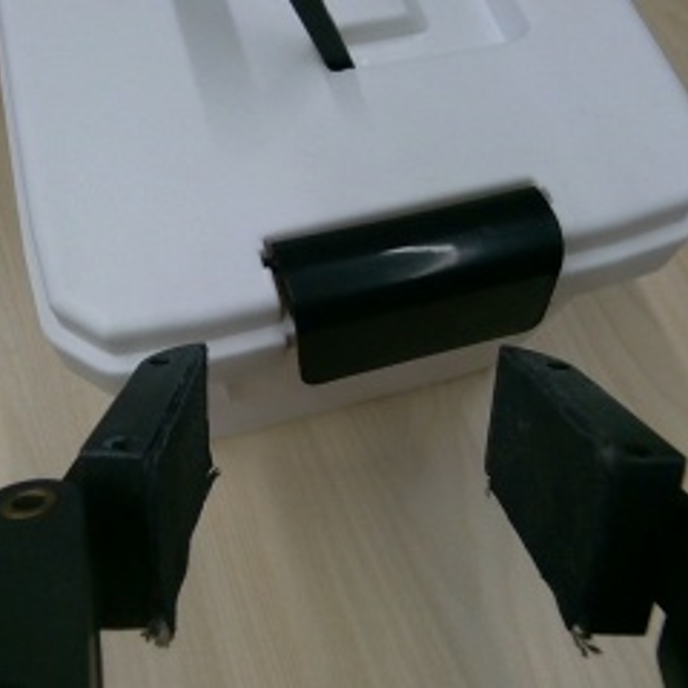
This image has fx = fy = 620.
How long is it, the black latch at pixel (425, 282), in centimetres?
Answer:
around 6.6 centimetres
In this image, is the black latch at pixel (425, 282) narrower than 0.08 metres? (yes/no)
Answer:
yes
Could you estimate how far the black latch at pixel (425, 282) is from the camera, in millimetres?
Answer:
around 144 millimetres
